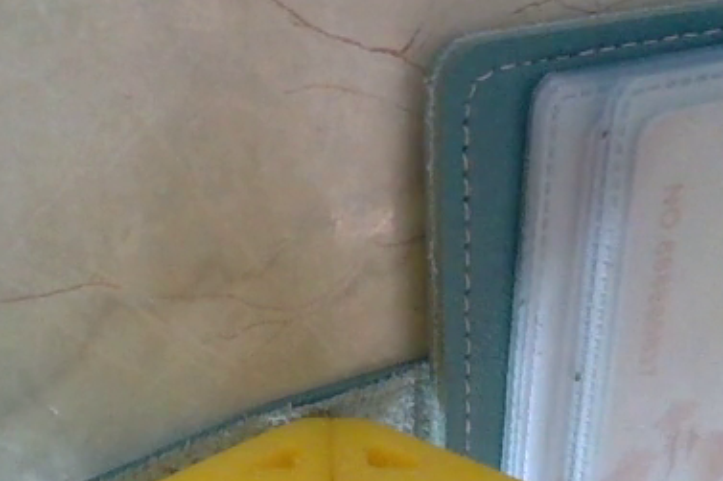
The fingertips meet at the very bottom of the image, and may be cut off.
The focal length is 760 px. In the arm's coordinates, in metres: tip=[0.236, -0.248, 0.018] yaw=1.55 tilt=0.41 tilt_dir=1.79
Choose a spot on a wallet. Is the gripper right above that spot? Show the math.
Wallet: pixel (472, 250)
Spot straight below the gripper: (325, 446)
Gap right in the image ≈ 0.015 m
Gap up in the image ≈ 0.028 m
Image right, in the arm's axes = (cos(yaw), sin(yaw)) = (cos(1.55), sin(1.55)) = (0.021, 1.000)
Image up, in the arm's axes = (-sin(yaw), cos(yaw)) = (-1.000, 0.021)
Move = gap right * image right + gap up * image up = 0.015 * (0.021, 1.000) + 0.028 * (-1.000, 0.021) = (-0.028, 0.016) m
Target = tip + move = (0.236, -0.248) + (-0.028, 0.016) = (0.208, -0.232) m
Distance to move = sqrt((-0.028)^2 + 0.016^2) = 0.032 m
Lined up (within 0.02 m)? 0.032 >= 0.02, so no
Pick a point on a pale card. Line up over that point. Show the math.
Pale card: pixel (722, 288)
Spot straight below the gripper: (325, 446)
Gap right in the image ≈ 0.051 m
Gap up in the image ≈ 0.018 m
Image right, in the arm's axes = (cos(yaw), sin(yaw)) = (cos(1.55), sin(1.55)) = (0.021, 1.000)
Image up, in the arm's axes = (-sin(yaw), cos(yaw)) = (-1.000, 0.021)
Move = gap right * image right + gap up * image up = 0.051 * (0.021, 1.000) + 0.018 * (-1.000, 0.021) = (-0.017, 0.051) m
Target = tip + move = (0.236, -0.248) + (-0.017, 0.051) = (0.219, -0.197) m
Distance to move = sqrt((-0.017)^2 + 0.051^2) = 0.054 m
Lined up before the move (within 0.02 m)? 0.054 >= 0.02, so no
